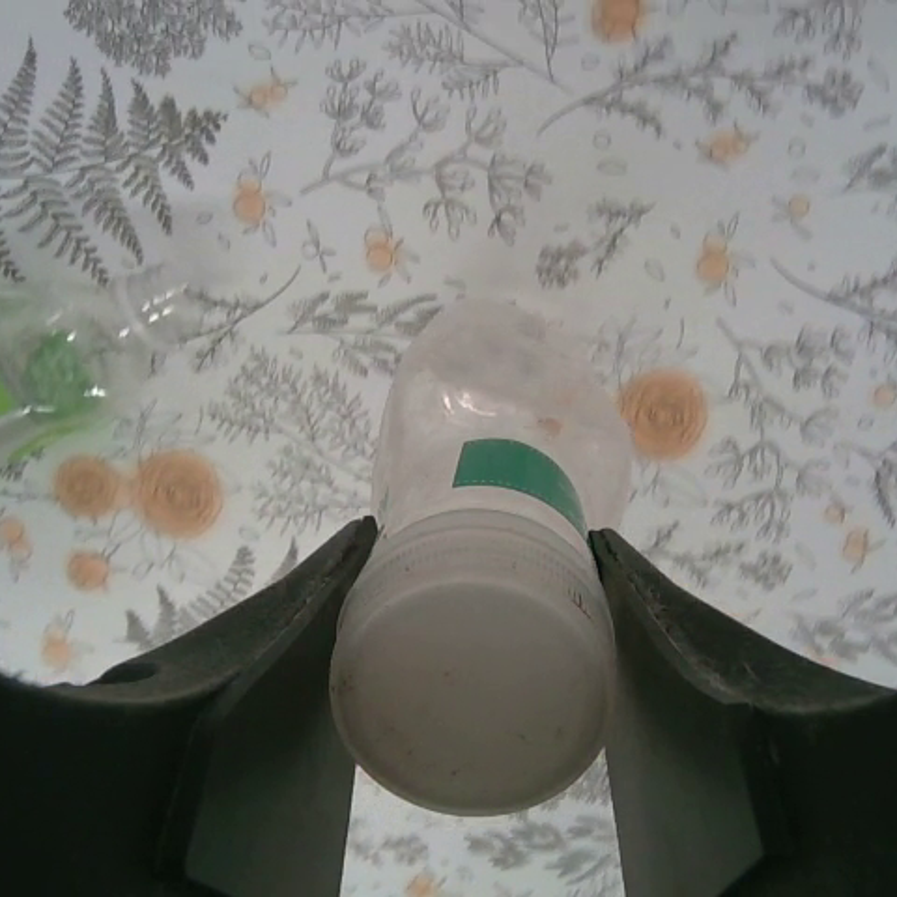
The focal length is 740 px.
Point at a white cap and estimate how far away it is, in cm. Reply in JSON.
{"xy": [471, 683], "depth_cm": 10.7}
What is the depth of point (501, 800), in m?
0.112
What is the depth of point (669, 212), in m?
0.304
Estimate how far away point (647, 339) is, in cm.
31.2
